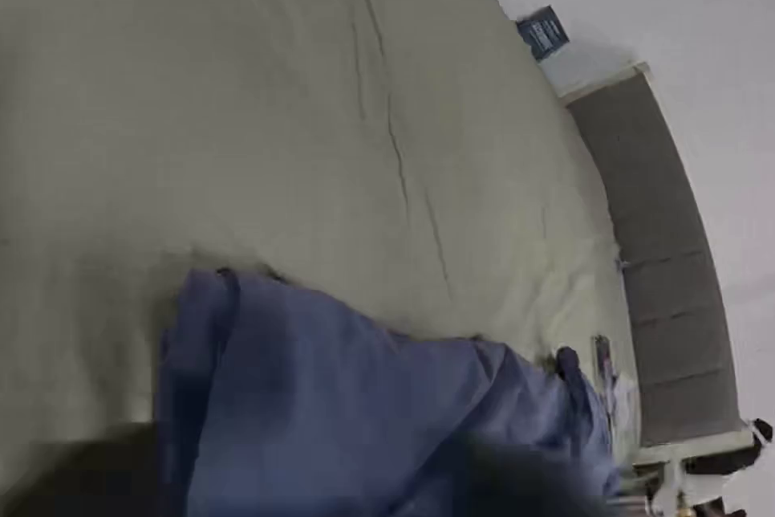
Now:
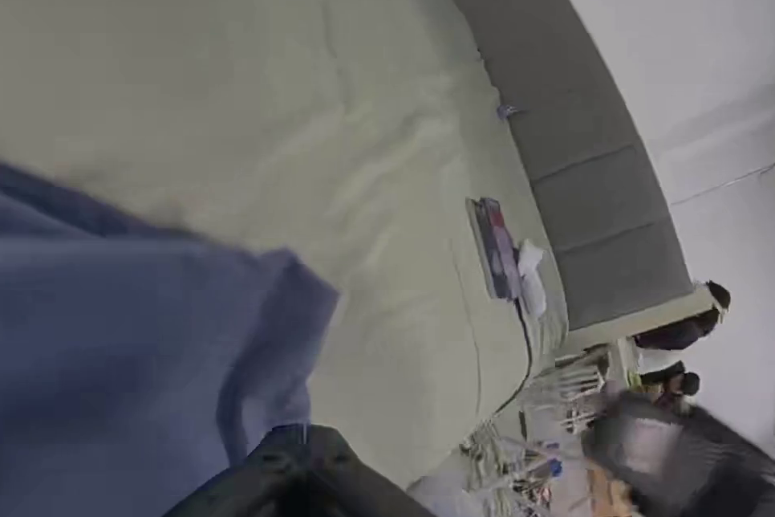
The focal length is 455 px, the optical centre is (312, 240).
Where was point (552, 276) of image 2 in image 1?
[635, 402]
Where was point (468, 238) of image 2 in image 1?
[589, 365]
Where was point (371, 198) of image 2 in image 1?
[557, 330]
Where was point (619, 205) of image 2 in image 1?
[696, 354]
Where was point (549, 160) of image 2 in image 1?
[647, 308]
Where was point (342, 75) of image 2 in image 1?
[547, 241]
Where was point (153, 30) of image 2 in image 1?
[495, 217]
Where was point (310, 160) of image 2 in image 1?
[540, 304]
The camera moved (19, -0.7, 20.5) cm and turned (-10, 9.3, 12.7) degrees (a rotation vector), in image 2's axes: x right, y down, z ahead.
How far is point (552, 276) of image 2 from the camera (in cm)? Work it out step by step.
Same point in image 1: (635, 402)
Lens distortion: too large to triangulate
Estimated depth ~ 85.6 cm
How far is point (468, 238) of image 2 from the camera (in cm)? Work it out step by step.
Same point in image 1: (589, 365)
Lens distortion: too large to triangulate
Estimated depth ~ 57.9 cm
